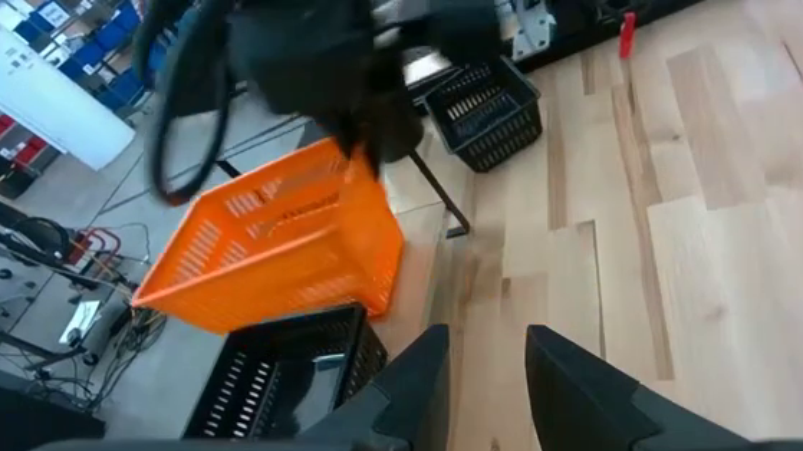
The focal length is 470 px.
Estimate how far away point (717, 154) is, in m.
0.387
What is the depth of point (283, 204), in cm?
45.3
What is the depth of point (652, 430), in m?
0.060
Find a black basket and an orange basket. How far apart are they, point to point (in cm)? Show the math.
Black basket: pixel (296, 364), depth ≈ 41.7 cm
Orange basket: pixel (306, 214), depth ≈ 45.8 cm
Gap across the image ≈ 13.8 cm
Depth gap = 45.8 − 41.7 = 4.1 cm
Straight-line distance = √(gap across the image² + depth gap²) = √(13.8² + 4.1²) = 14.4 cm
